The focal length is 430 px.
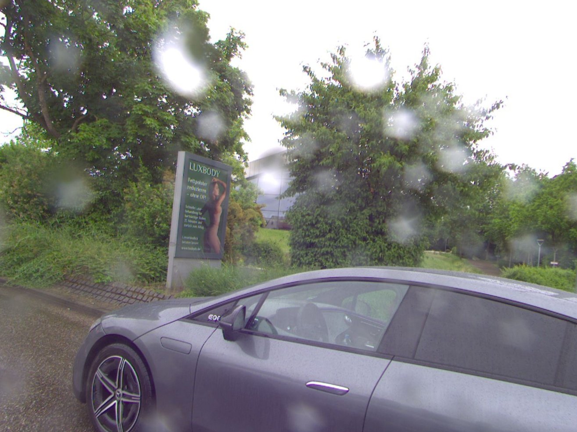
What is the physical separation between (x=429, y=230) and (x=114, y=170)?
774 centimetres

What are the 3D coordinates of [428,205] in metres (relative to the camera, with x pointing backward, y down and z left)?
(-7.85, -0.18, -2.54)

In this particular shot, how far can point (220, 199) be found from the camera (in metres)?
9.08

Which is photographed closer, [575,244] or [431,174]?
[431,174]

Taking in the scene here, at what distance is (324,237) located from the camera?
7.52m

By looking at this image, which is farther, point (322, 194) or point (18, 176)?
point (18, 176)

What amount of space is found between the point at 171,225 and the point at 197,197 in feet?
5.81

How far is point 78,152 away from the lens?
10725 millimetres

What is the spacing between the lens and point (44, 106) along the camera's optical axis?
1168cm

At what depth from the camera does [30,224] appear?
1146cm

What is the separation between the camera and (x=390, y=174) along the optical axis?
7.18 meters

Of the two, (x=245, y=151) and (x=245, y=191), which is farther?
(x=245, y=151)

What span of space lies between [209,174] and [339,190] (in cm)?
272

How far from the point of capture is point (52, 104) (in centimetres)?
1284

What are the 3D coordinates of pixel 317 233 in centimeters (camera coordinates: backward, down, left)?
(-750, 29, -50)

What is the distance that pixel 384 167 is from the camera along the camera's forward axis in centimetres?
624

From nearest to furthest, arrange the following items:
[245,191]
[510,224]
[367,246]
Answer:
[367,246] < [245,191] < [510,224]

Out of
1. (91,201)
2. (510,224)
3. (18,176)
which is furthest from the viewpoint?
(510,224)

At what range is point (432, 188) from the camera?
7.34 meters

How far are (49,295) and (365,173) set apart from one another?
6375 mm

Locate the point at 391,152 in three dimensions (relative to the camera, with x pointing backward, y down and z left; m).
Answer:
(-6.85, -0.95, -1.61)

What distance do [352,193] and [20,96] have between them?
33.8 ft

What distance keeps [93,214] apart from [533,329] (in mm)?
10667
